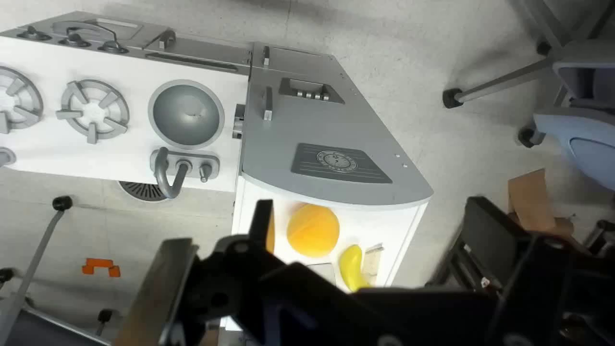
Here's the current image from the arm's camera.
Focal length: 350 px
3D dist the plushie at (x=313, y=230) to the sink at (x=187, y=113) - 16.8 inches
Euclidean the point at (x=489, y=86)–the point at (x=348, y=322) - 52.0 inches
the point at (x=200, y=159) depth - 29.4 inches
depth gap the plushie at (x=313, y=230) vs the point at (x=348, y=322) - 13.7 inches
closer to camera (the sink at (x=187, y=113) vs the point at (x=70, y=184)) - The sink at (x=187, y=113)
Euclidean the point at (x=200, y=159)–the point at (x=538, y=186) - 59.4 inches
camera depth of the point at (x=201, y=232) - 60.4 inches
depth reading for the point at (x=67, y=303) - 67.0 inches
